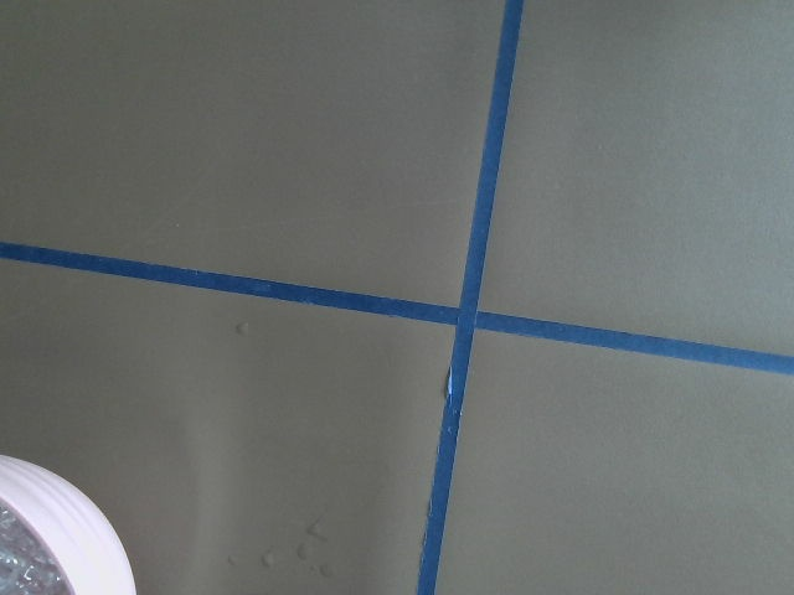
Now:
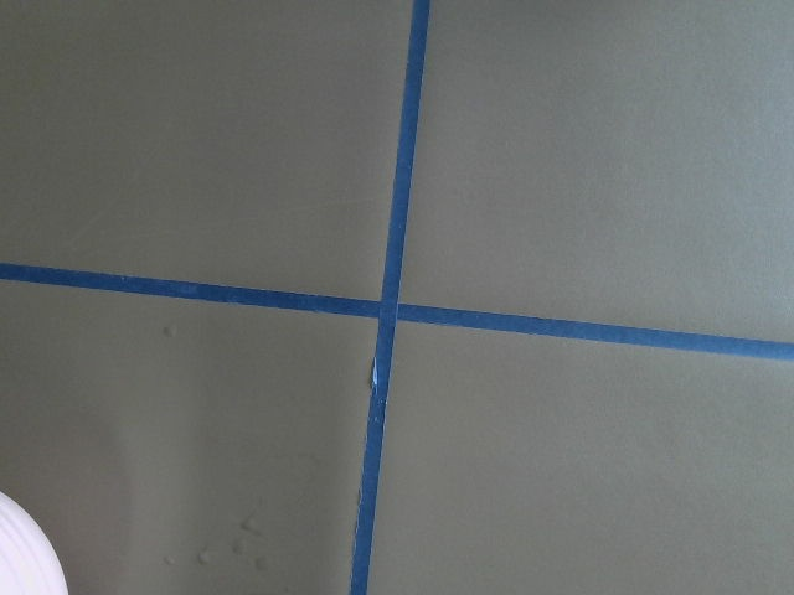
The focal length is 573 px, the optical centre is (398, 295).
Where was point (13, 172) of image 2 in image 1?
[89, 161]
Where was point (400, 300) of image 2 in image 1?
[479, 308]
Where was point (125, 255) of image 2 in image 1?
[200, 250]
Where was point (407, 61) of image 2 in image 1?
[497, 56]
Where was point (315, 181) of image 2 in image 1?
[396, 180]
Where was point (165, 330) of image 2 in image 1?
[237, 328]
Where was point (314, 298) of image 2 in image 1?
[390, 301]
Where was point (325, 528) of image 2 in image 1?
[393, 538]
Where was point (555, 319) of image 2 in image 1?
[644, 334]
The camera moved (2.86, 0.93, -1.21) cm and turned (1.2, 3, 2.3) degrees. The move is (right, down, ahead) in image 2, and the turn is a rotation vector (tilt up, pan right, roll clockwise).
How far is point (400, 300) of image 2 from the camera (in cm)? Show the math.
Match in image 1: (479, 308)
Lens distortion: small
Without the rotation = (479, 308) rotated by (-1.2, -3, -2.3) degrees = (449, 317)
Disparity in x = 449 − 400 = 49 px
Pixels from centre = 449 − 398 = 51 px
Depth = (focal length × move right − pixels from centre × move ahead) / disparity = (573 × 2.86 − 51 × (-1.21)) / 49 = (1638.78 − (-61.71)) / 49 = 1700.49 / 49 = 34.7 cm
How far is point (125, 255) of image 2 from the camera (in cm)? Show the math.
Match in image 1: (200, 250)
Lens distortion: small
Without the rotation = (200, 250) rotated by (-1.2, -3, -2.3) degrees = (165, 270)
Disparity in x = 165 − 125 = 40 px
Pixels from centre = 165 − 398 = -233 px
Depth = (focal length × move right − pixels from centre × move ahead) / disparity = (573 × 2.86 − (-233) × (-1.21)) / 40 = (1638.78 − 281.93) / 40 = 1356.85 / 40 = 33.9 cm
